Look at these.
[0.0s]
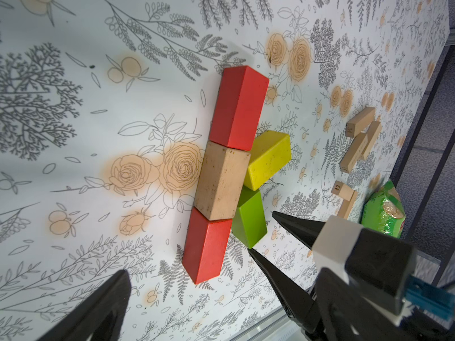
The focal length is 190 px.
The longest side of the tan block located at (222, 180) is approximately 6 cm.
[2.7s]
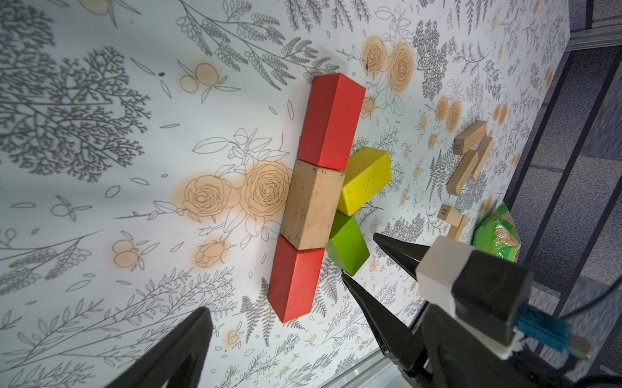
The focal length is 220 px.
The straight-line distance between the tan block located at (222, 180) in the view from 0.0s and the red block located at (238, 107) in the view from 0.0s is 5 cm.
